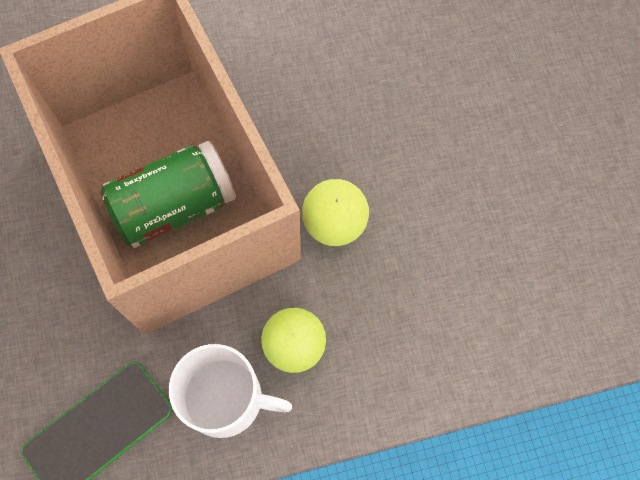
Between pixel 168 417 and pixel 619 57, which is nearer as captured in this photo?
pixel 168 417

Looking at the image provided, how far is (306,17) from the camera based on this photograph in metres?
0.989

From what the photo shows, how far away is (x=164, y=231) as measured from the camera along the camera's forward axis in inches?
33.25

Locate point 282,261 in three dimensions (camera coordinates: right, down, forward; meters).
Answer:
(-0.043, 0.025, 0.853)

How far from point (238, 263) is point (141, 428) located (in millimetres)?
214

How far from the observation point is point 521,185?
0.919 meters

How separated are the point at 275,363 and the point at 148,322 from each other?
0.483 feet

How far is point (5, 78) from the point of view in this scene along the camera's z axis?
952mm

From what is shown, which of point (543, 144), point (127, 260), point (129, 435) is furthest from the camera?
point (543, 144)

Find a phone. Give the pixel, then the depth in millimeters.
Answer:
[98,427], 812 millimeters

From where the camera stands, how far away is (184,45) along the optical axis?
0.900 m

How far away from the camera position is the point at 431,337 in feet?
2.815

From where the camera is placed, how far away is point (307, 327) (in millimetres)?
796

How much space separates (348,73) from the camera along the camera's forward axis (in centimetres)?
96.4

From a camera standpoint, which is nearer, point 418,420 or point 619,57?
point 418,420

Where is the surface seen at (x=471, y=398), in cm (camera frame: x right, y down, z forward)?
(17.1, 17.9, 83.7)

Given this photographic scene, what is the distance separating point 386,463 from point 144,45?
93.7 cm

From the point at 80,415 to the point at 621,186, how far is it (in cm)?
69.5
